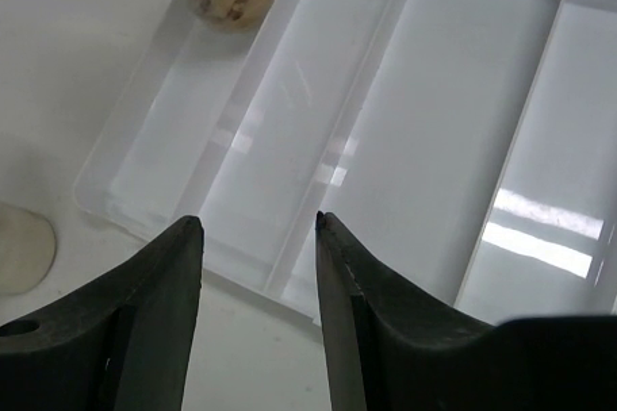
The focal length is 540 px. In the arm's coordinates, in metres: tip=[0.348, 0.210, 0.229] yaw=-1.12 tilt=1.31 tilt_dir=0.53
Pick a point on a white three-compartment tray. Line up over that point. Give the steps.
White three-compartment tray: pixel (466, 98)
Going straight down, the gripper lands at: (361, 316)
Offset right in the picture ≈ 0.079 m
Offset up in the picture ≈ 0.132 m
Picture right, in the arm's axes = (cos(yaw), sin(yaw)) = (cos(-1.12), sin(-1.12)) = (0.436, -0.900)
Picture up, in the arm's axes = (-sin(yaw), cos(yaw)) = (0.900, 0.436)
Move = offset right · picture right + offset up · picture up = 0.079 · (0.436, -0.900) + 0.132 · (0.900, 0.436) = (0.153, -0.014) m
Target = tip + move = (0.348, 0.210) + (0.153, -0.014) = (0.501, 0.196) m
Length of the move = √(0.153² + (-0.014)²) = 0.154 m
Lined up before moving (within 0.02 m)? 0.154 ≥ 0.02, so no
